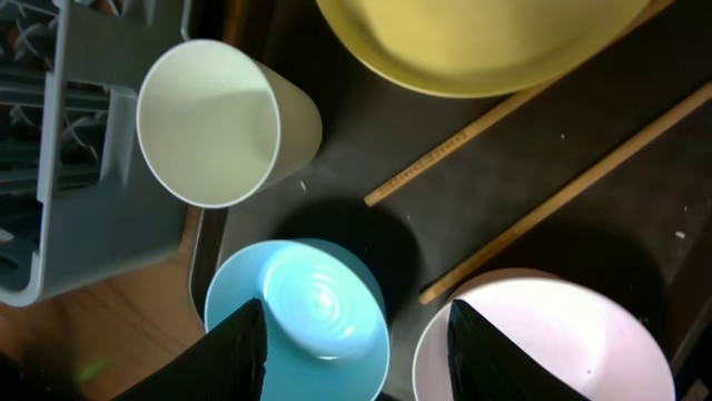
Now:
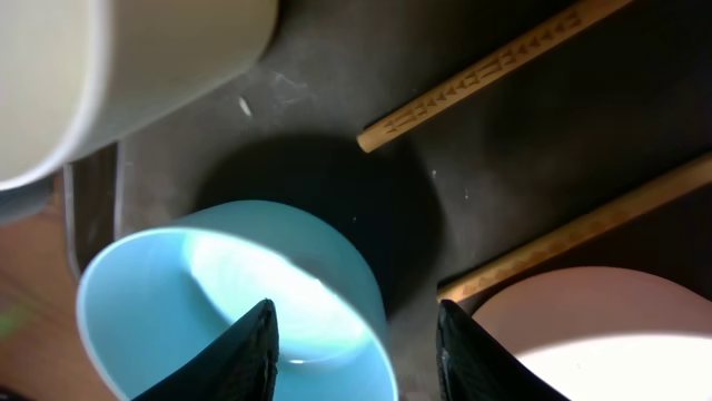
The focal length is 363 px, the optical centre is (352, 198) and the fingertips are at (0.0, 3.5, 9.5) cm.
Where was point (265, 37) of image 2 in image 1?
[316, 148]
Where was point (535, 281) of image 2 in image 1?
[475, 280]
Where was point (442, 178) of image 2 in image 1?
[413, 221]
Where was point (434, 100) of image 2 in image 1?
[402, 176]
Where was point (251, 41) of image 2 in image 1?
[308, 150]
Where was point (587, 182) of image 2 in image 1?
[492, 217]
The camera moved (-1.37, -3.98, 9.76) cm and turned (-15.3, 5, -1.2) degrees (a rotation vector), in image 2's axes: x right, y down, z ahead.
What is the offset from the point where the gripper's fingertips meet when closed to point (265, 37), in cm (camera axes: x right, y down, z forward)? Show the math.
Same point in image 1: (316, 148)
Lens distortion: small
Corrected for the turn = (316, 148) rotated by (15.3, -5, 1.2) degrees = (282, 40)
Disparity in x = 282 - 265 = 17 px
Pixels from centre = 282 - 352 = -70 px
Depth = (focal length × move right - pixels from centre × move ahead) / disparity = (363 × (-1.37) - (-70) × 9.76) / 17 = (-497.31 - (-683.2)) / 17 = 185.89 / 17 = 10.9 cm
Right of the camera = (x - centre x) × depth / focal length = (265 - 352) × 10.9 / 363 = -2.6 cm
Down from the camera = (y - centre y) × depth / focal length = (37 - 198) × 10.9 / 363 = -4.8 cm
From the fingertips = (right, down, depth) - fingertips = (-2.6, -4.8, 10.9) - (0.0, 3.5, 9.5) = (-2.6, -8.3, 1.4) cm
Would the fingertips close on that exact spot? no
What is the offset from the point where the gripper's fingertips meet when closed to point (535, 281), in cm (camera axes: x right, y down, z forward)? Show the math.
Same point in image 1: (475, 280)
Lens distortion: small
Corrected for the turn = (475, 280) rotated by (15.3, -5, 1.2) degrees = (437, 183)
Disparity in x = 437 - 535 = -98 px
Pixels from centre = 437 - 352 = 85 px
Depth = (focal length × move right - pixels from centre × move ahead) / disparity = (363 × (-1.37) - 85 × 9.76) / (-98) = (-497.31 - 829.6) / (-98) = -1326.91 / (-98) = 13.5 cm
Right of the camera = (x - centre x) × depth / focal length = (535 - 352) × 13.5 / 363 = 6.8 cm
Down from the camera = (y - centre y) × depth / focal length = (281 - 198) × 13.5 / 363 = 3.1 cm
From the fingertips = (right, down, depth) - fingertips = (6.8, 3.1, 13.5) - (0.0, 3.5, 9.5) = (6.8, -0.4, 4.0) cm
Would the fingertips close on that exact spot? no
